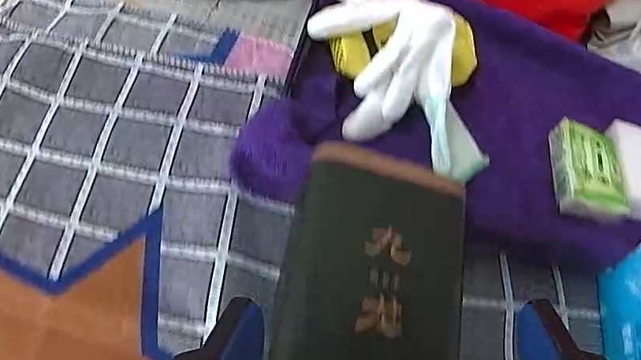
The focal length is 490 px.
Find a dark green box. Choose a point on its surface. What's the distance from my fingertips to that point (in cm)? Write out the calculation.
Where the fingertips would meet: pixel (389, 308), depth ≈ 13.1 cm
Dark green box: pixel (374, 290), depth ≈ 19.4 cm
Ahead = object depth - fingertip depth = 19.4 - 13.1 = 6.3 cm
Right of the fingertips ≈ -0.6 cm
Down from the fingertips ≈ 0.9 cm
Total distance = sqrt(ahead^2 + right^2 + down^2) = sqrt(6.3^2 + (-0.6)^2 + 0.9^2) = 6.4 cm
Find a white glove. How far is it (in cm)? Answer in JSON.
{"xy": [398, 53], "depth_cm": 28.1}
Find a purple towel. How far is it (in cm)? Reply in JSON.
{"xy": [523, 102], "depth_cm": 38.5}
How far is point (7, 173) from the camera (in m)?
0.21
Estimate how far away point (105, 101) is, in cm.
25.8
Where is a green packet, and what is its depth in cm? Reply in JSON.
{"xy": [587, 164], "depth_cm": 33.8}
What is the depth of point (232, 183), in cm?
25.9
